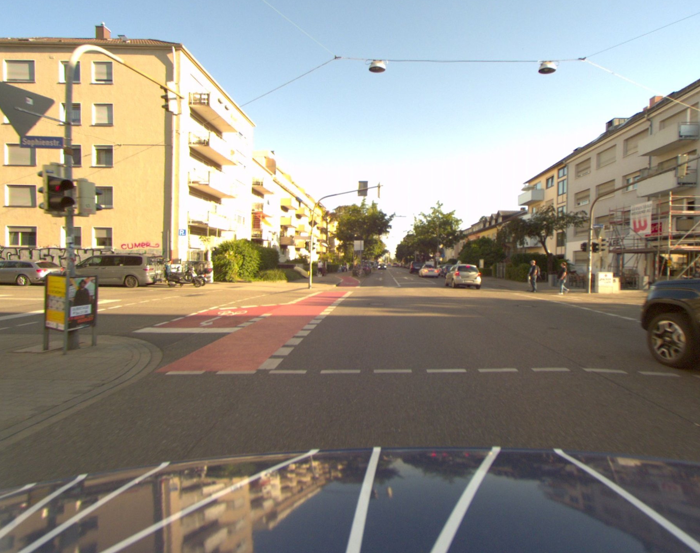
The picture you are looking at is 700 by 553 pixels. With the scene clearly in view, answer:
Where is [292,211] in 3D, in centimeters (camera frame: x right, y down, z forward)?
(-873, -1007, 5534)

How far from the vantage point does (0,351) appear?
22.7 ft

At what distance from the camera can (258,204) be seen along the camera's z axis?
125ft

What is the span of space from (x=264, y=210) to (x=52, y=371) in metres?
33.6

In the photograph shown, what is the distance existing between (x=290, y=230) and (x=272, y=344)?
160 feet

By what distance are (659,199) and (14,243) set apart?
43.9 metres

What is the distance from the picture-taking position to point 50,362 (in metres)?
6.15

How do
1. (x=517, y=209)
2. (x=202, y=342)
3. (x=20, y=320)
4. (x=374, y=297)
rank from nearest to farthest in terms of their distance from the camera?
(x=202, y=342), (x=20, y=320), (x=374, y=297), (x=517, y=209)

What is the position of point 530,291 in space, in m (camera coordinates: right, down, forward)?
(10.92, 0.89, 20.44)

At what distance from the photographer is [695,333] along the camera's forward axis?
14.3 ft

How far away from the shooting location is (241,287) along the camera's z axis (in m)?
21.7

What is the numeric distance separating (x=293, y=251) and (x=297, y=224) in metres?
6.19

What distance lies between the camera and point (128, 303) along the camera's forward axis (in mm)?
13568

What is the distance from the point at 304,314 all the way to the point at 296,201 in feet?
140

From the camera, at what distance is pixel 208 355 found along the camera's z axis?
21.0ft

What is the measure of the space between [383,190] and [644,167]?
19691 millimetres

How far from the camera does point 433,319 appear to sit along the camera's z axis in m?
9.24

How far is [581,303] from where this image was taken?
1329 cm

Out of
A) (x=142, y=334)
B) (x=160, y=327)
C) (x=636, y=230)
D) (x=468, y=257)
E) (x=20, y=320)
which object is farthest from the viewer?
(x=468, y=257)

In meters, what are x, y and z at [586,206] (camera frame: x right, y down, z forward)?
(21.85, -6.50, 30.74)

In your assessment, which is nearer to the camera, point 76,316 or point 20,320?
point 76,316

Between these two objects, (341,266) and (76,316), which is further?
(341,266)

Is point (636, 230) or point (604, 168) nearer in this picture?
point (636, 230)
